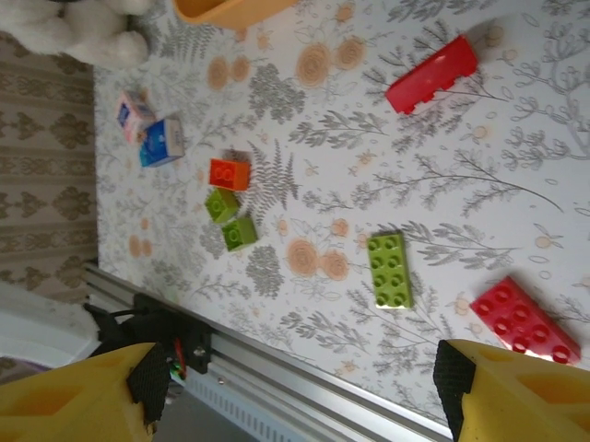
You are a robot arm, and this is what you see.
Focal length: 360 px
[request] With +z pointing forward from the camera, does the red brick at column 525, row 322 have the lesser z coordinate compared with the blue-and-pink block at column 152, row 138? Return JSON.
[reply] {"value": "yes"}
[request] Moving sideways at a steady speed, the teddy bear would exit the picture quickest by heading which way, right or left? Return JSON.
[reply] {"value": "left"}
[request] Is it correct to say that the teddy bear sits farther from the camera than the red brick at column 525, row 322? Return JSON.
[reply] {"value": "yes"}
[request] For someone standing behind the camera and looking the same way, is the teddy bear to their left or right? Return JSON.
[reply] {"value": "left"}
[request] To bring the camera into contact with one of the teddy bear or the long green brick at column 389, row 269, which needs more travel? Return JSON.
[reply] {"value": "the teddy bear"}
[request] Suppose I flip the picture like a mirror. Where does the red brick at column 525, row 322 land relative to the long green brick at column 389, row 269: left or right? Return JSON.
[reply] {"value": "left"}
